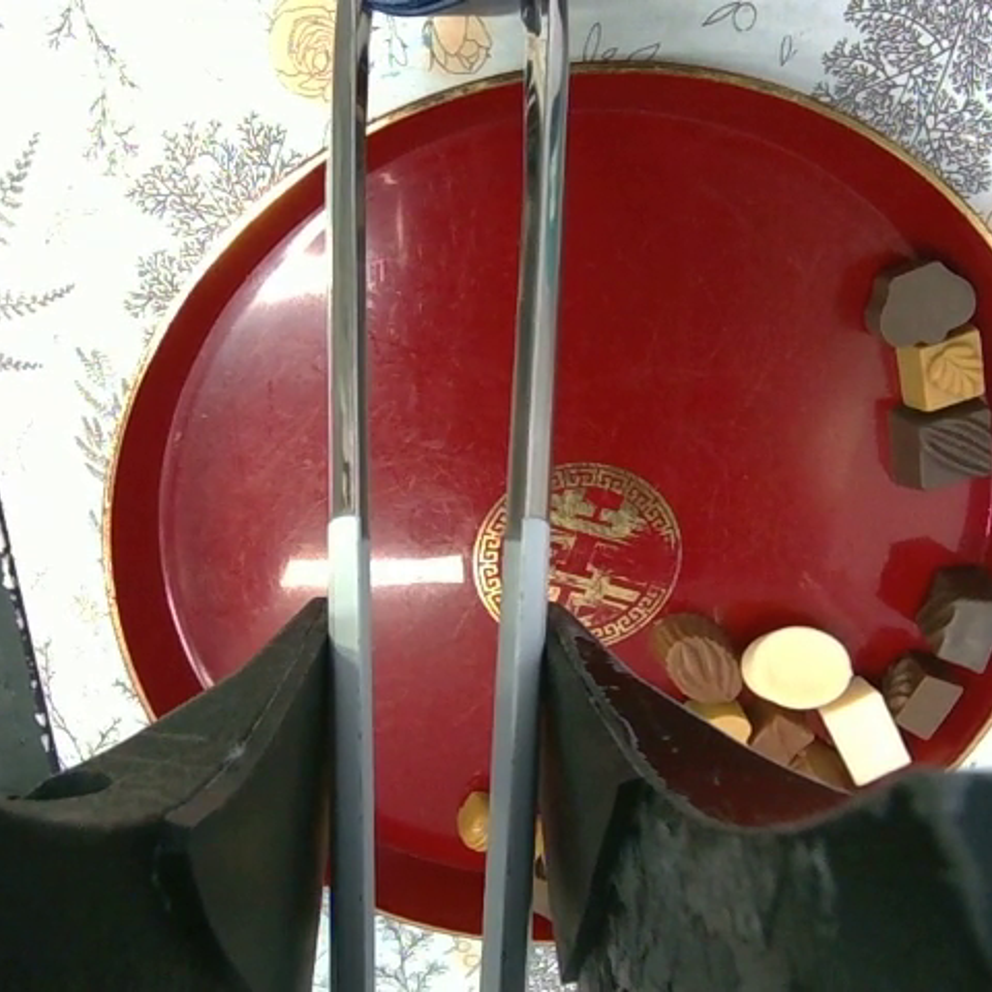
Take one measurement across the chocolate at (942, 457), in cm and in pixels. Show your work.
Actual span: about 2.3 cm
Opposite edges: (938, 414), (945, 484)
Apparent span = sqrt((945 - 938)^2 + (484 - 414)^2) = 70 px
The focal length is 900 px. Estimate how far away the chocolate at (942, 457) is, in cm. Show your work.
Distance from the camera = focal length * actual span / apparent span = 900 * 2.3 / 70 = 29.6 cm
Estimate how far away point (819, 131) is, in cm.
24.0
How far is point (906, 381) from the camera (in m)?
0.274
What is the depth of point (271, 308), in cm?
27.1
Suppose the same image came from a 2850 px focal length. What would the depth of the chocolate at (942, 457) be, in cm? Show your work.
Distance from the camera = focal length * actual span / apparent span = 2850 * 2.3 / 70 = 93.6 cm
